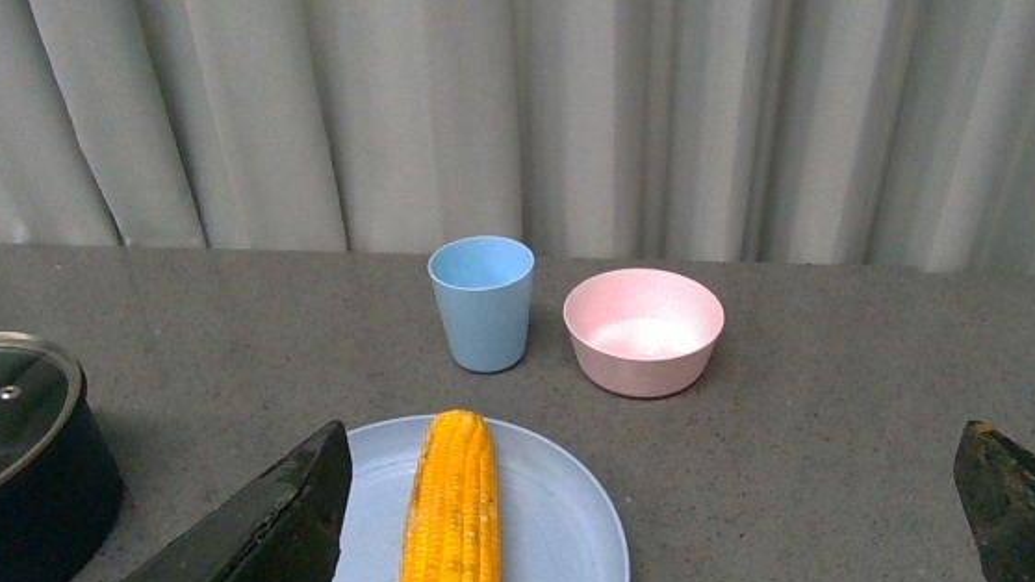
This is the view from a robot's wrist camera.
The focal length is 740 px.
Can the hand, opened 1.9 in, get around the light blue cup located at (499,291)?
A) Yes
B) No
B
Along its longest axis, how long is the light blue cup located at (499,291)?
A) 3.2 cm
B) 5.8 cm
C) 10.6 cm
C
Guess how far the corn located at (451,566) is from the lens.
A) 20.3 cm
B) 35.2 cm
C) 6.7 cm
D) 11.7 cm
B
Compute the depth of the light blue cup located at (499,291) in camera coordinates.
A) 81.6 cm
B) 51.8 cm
B
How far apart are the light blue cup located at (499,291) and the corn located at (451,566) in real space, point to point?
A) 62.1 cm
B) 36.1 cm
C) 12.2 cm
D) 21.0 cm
D
